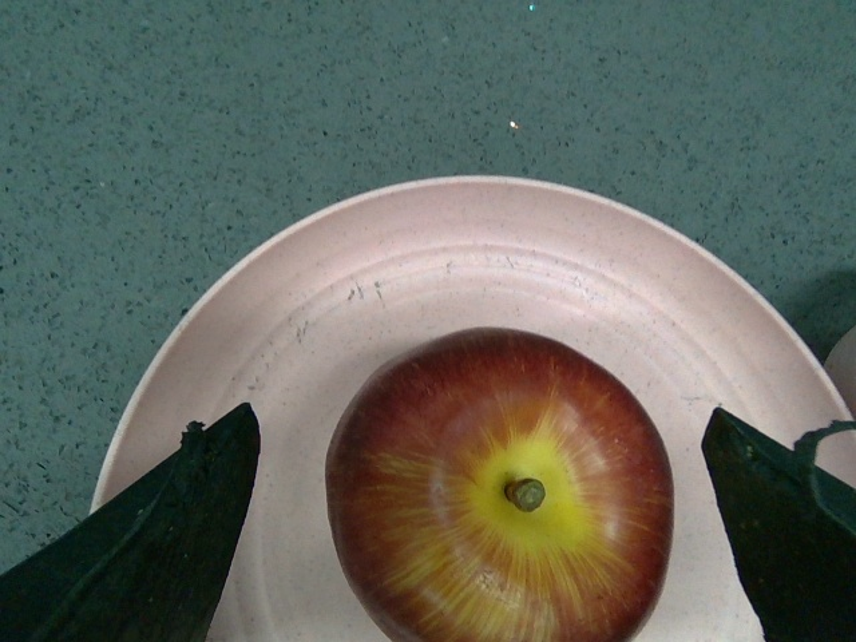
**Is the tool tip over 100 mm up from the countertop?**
No

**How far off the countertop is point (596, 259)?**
It's 19 mm up.

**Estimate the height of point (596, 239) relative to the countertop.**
It's 23 mm up.

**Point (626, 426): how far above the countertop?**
It's 76 mm up.

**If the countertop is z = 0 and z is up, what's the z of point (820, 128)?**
It's 0 mm up.

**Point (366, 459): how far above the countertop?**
Its height is 75 mm.

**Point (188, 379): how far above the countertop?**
It's 23 mm up.

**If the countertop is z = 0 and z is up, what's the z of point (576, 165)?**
Its height is 0 mm.

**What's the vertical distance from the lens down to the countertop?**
The camera is at 179 mm.

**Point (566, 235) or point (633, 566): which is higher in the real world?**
Point (633, 566) is higher.

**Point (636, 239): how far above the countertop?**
Its height is 27 mm.

